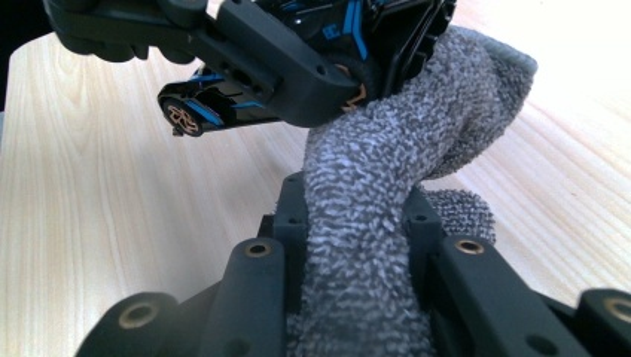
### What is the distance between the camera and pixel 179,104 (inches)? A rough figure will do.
~5 in

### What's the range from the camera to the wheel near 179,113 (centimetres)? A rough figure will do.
~14 cm

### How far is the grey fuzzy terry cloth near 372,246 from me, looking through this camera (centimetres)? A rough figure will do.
~7 cm

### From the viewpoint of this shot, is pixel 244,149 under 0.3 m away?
yes

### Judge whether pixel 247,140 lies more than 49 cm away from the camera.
no

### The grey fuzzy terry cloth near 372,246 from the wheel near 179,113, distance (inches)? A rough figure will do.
~4 in

